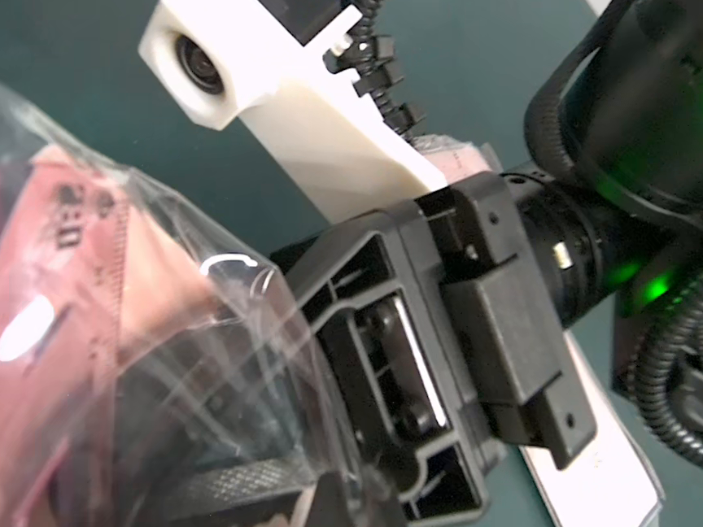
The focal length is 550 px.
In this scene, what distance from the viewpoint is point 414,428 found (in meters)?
0.120

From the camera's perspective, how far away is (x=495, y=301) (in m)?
0.122

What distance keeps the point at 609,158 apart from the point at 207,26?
0.353 ft

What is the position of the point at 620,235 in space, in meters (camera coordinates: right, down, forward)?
(0.076, -0.008, 0.154)

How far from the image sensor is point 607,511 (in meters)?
0.290

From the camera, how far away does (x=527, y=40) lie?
0.469 meters

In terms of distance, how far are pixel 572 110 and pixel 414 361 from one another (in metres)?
0.082

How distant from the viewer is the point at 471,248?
0.429ft

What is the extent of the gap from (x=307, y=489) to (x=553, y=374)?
0.060 meters

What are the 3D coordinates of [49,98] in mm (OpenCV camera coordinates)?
(-118, -61, 208)

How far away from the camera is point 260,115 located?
135mm

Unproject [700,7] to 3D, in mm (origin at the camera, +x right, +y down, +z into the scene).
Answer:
(79, -54, 118)

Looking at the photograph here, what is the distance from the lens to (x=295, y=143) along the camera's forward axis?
5.59 inches

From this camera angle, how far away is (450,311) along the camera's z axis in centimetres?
12.7

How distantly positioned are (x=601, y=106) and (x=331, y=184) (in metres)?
0.075

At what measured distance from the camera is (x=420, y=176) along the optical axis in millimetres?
143

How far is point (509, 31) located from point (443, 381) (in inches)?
16.43
